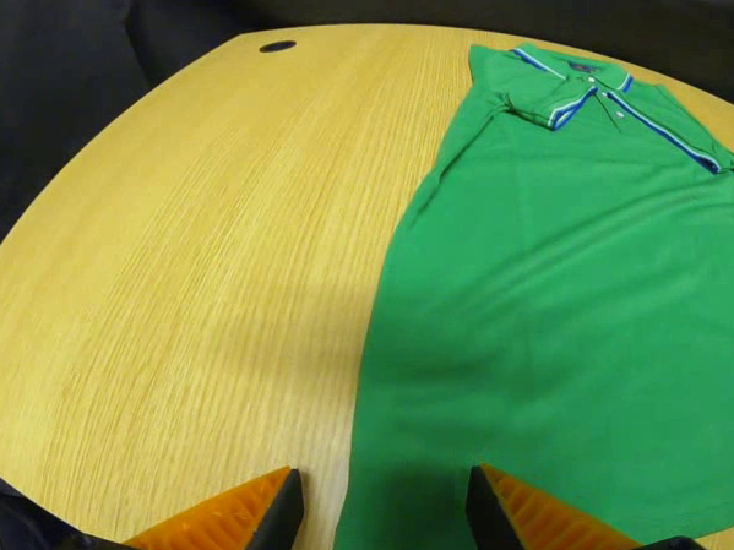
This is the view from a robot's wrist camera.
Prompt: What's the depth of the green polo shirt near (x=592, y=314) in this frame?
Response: 167 millimetres or so.

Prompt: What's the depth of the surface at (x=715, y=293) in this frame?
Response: 167 millimetres or so.

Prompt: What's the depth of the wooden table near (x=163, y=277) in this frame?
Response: 204 millimetres or so.

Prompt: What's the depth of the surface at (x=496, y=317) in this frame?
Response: 171 millimetres or so.

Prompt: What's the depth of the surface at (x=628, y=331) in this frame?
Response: 159 millimetres or so.

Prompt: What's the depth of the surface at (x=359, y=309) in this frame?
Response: 182 millimetres or so.

